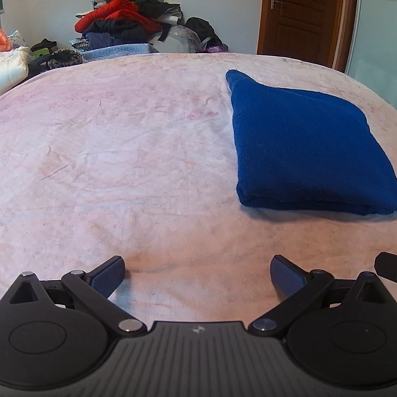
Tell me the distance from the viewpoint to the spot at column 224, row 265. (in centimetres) 15.8 centimetres
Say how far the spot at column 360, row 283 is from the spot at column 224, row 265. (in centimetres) 10.1 centimetres
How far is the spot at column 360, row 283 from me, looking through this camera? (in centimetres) 6.9 centimetres
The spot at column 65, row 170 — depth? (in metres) 0.230 metres
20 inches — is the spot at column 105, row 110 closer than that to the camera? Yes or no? yes
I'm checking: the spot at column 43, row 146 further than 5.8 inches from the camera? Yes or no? yes
